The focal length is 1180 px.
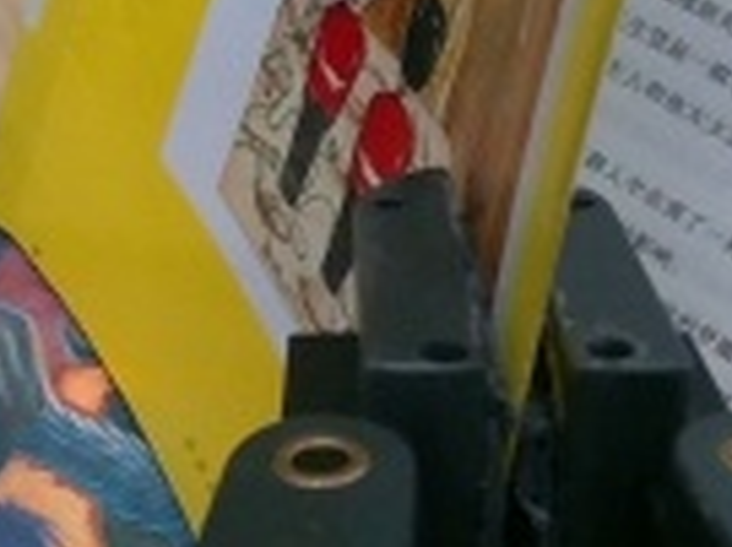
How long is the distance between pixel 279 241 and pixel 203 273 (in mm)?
19

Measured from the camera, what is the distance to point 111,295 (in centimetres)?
19.6

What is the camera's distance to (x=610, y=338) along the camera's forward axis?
0.081 metres

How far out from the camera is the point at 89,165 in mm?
199

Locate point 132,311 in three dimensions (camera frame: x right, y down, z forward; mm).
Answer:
(-38, 6, 192)

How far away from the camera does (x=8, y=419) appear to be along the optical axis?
18.4cm

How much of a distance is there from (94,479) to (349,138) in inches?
2.69

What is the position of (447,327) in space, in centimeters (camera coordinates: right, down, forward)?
(0.6, 0.4, 8.1)

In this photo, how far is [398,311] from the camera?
0.273 ft

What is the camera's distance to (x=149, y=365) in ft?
0.622

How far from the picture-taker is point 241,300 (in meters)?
0.173

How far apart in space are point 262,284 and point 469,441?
9.5 cm

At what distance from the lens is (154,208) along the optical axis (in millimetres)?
187

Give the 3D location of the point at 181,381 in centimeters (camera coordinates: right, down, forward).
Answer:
(-2.8, 1.6, 18.4)

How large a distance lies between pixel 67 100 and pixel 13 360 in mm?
45

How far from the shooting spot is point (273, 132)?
0.544 feet
